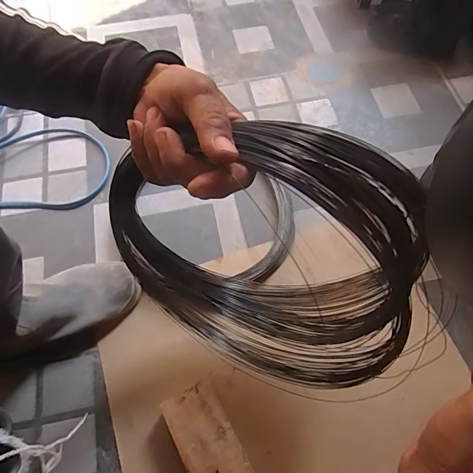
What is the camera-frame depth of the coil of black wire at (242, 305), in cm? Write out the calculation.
Opposite edges: (114, 241), (427, 243)
Physical size across the line of sight ≈ 30.6 cm
Apparent size = √((427 - 114)² + (243 - 241)²) = 313 px
Focal length ≈ 370 px
Distance from the camera = focal length · physical size / apparent size = 370 · 30.6 / 313 = 36.2 cm
